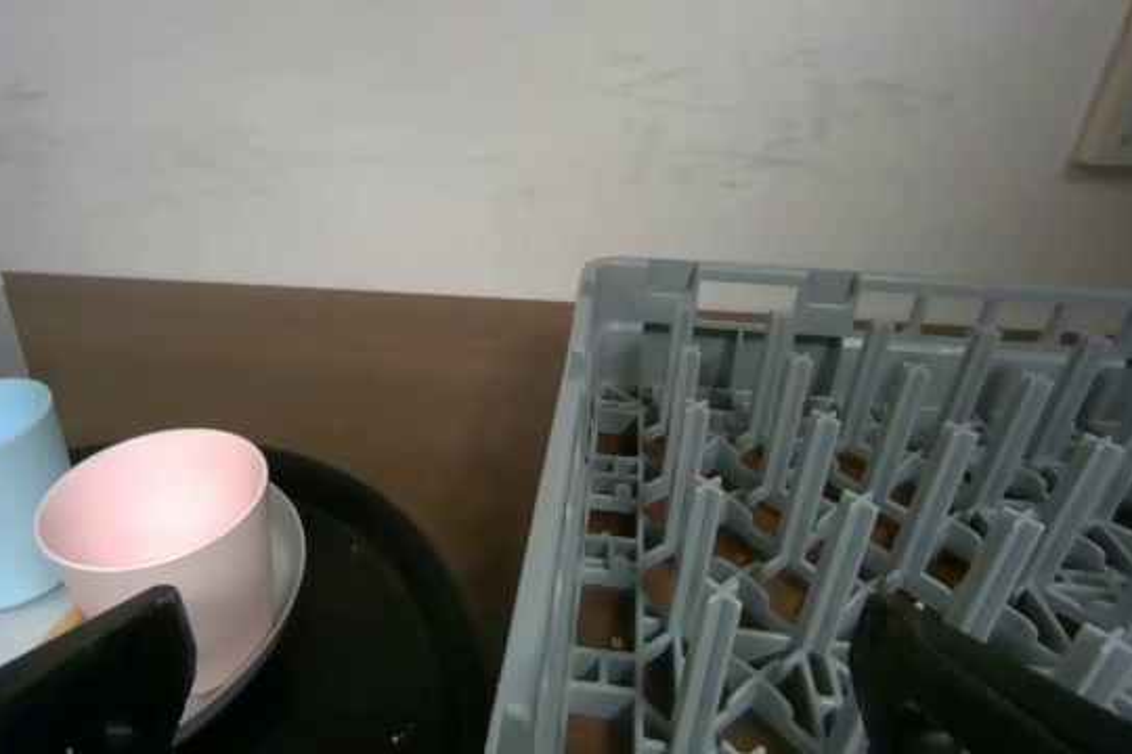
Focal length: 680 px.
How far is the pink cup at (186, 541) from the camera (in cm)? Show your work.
True size: about 9.0 cm
Endpoints: (80, 465), (274, 604)
Size in pixels = sqrt((274 - 80)^2 + (604 - 465)^2) = 239 px
Depth = focal length * true size / size in pixels = 680 * 9.0 / 239 = 25.6 cm
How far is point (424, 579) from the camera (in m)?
0.31
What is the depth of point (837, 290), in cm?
41.4
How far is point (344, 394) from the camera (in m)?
0.48
